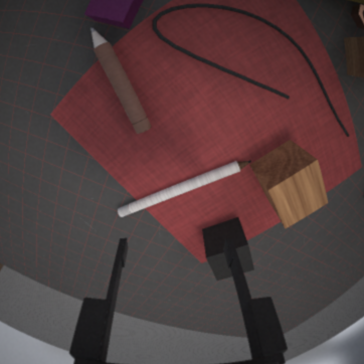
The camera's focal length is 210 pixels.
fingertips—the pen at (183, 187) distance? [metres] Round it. 0.08
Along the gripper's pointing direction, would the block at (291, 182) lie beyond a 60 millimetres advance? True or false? false
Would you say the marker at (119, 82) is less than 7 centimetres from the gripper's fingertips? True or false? false
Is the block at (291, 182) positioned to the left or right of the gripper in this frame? right
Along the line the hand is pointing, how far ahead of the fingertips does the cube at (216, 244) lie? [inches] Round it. 2
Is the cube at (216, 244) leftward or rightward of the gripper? right
